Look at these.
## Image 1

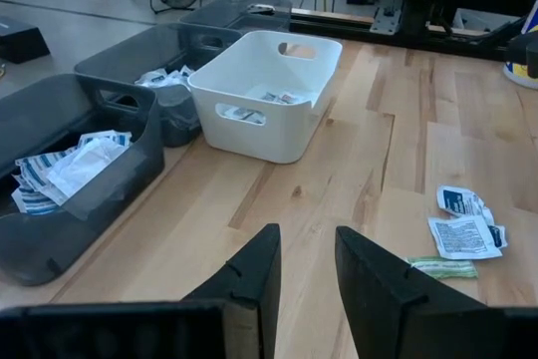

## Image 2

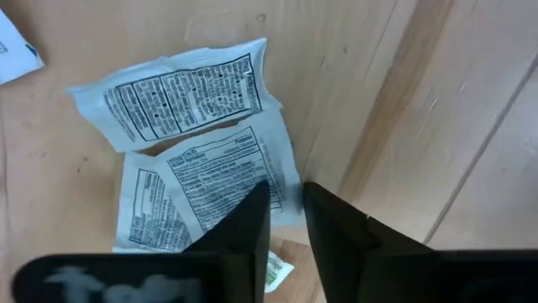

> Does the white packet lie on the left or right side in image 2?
left
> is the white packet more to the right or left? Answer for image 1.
right
